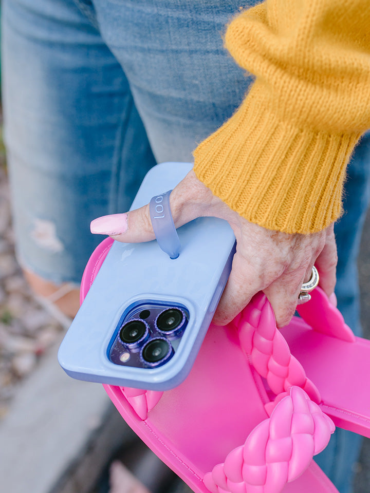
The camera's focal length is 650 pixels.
**Question:** Estimate how far from the lens the smartphone is.
**Answer:** About 40.5 cm from the camera.

**Question:** Has the knit sweater cuff at 276,168 got more than 20 cm of space between it and the camera?
**Answer:** Yes

**Question:** Tell me the distance between the camera and pixel 89,338.
**Answer:** About 39.6 cm from the camera.

**Question:** How far is pixel 278,243 from where the picture was taken?
**Answer:** Roughly 40.0 cm from the viewpoint.

